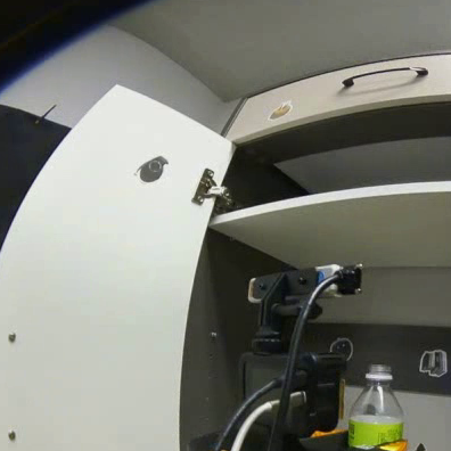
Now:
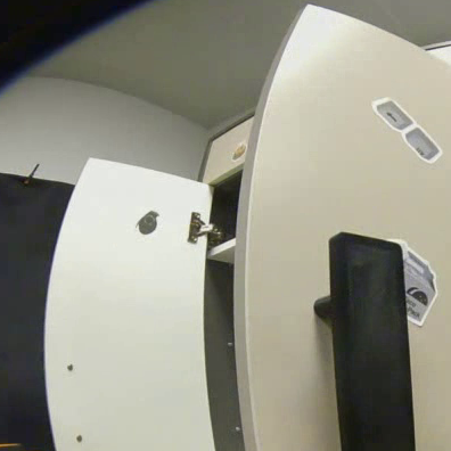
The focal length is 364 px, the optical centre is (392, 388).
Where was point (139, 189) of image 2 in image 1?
[153, 130]
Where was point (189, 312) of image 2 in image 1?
[176, 288]
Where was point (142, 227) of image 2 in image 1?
[145, 173]
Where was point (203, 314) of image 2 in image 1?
[191, 294]
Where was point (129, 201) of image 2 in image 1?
[137, 140]
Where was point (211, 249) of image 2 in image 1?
[215, 217]
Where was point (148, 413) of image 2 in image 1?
[106, 412]
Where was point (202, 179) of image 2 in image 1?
[225, 134]
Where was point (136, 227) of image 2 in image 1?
[137, 172]
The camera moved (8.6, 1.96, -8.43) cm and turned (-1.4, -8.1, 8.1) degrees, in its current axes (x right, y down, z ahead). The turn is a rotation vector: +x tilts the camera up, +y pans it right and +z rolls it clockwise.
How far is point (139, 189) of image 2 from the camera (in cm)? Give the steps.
Same point in image 1: (153, 130)
Lens distortion: too large to triangulate
Depth by eye ≈ 36.3 cm
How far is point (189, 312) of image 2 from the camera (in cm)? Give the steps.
Same point in image 1: (176, 288)
Lens distortion: too large to triangulate
Depth by eye ≈ 48.2 cm
